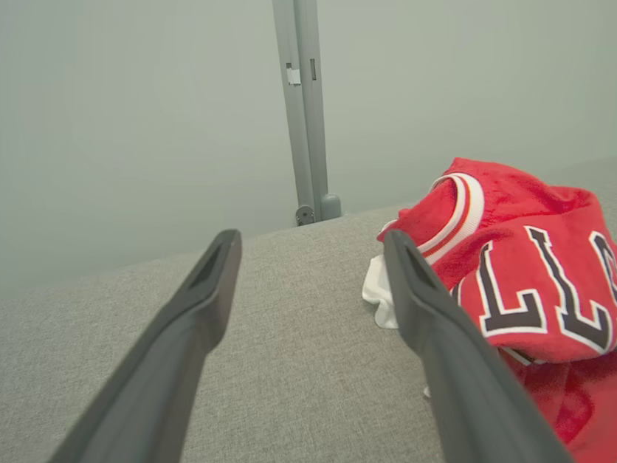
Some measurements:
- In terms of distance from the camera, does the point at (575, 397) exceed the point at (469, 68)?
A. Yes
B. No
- B
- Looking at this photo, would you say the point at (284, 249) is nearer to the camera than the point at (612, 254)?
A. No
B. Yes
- A
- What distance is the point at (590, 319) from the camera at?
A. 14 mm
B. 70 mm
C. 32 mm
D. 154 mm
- D
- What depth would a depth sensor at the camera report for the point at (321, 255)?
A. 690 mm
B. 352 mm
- B
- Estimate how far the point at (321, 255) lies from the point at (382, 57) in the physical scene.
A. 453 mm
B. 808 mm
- A
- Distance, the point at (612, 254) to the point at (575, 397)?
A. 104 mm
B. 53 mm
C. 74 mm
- C
